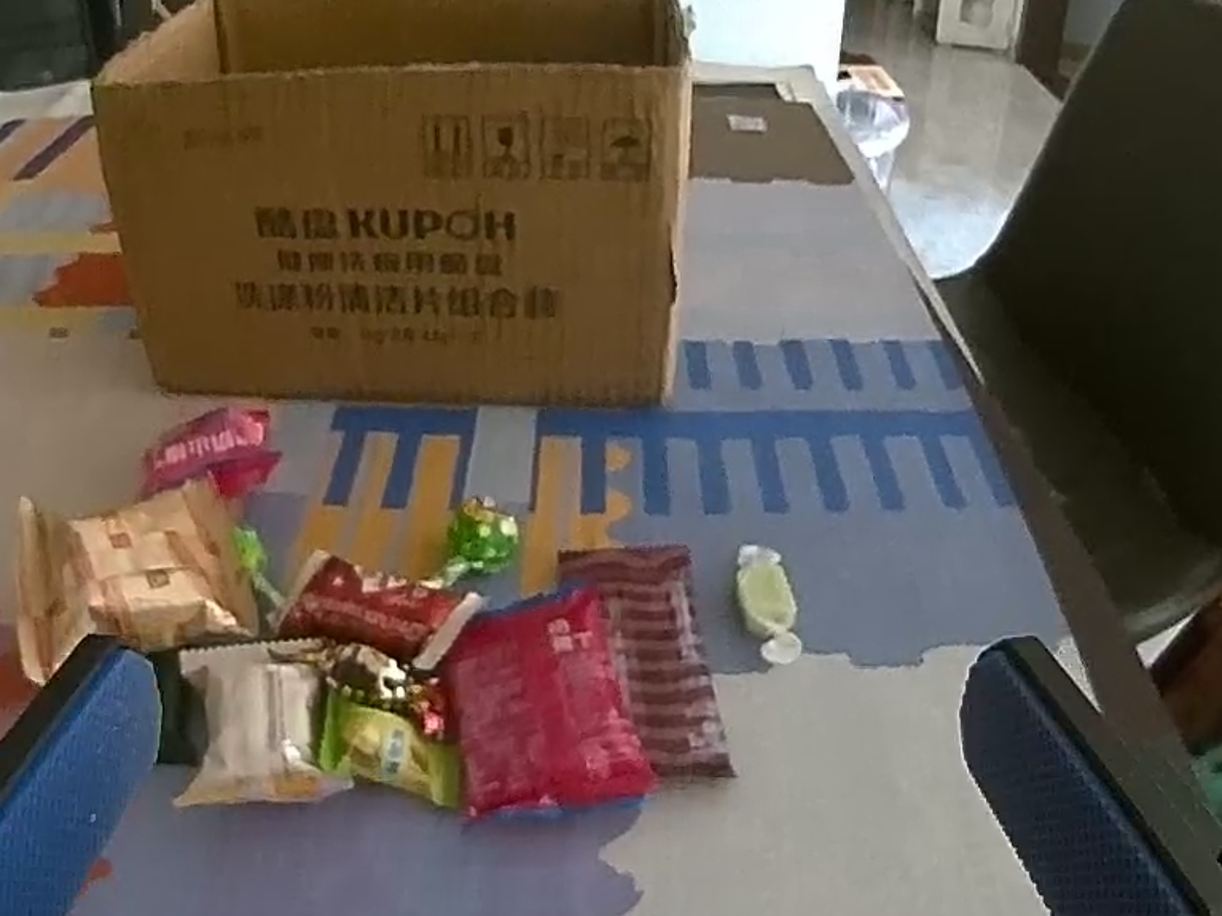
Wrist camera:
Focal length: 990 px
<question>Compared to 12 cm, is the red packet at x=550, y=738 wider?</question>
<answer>no</answer>
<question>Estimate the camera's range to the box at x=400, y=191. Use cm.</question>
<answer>Somewhere near 35.8 cm.</answer>
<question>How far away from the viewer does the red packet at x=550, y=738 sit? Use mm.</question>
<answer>It's roughly 260 mm from the lens.</answer>
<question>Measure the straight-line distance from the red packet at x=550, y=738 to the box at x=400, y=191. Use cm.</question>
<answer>I'd say 20.2 cm.</answer>
